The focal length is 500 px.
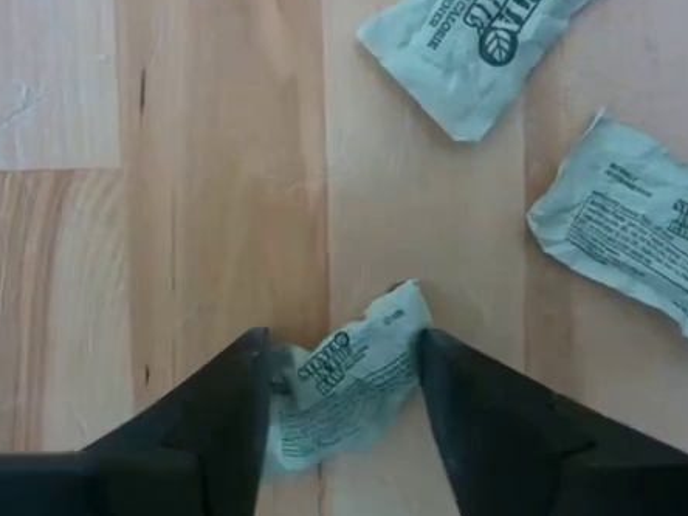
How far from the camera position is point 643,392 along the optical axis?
0.120m

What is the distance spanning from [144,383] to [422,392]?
0.060 meters

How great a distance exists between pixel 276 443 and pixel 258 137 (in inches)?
2.57

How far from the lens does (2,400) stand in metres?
0.101

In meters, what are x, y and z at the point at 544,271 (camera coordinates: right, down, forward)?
(0.044, 0.003, 0.115)

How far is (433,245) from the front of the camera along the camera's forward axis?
111 mm

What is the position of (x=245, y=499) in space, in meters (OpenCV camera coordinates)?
(-0.016, 0.038, 0.078)

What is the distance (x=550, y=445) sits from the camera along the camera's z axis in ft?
0.205

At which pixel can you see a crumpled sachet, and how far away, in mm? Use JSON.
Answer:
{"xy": [338, 385], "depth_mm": 105}

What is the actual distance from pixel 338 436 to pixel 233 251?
0.045 m

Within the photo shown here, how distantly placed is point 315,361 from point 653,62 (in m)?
0.098

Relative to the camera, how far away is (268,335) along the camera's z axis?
104mm

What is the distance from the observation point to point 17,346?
0.330 ft

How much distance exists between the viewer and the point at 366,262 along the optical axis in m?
0.109

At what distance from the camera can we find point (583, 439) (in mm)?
63
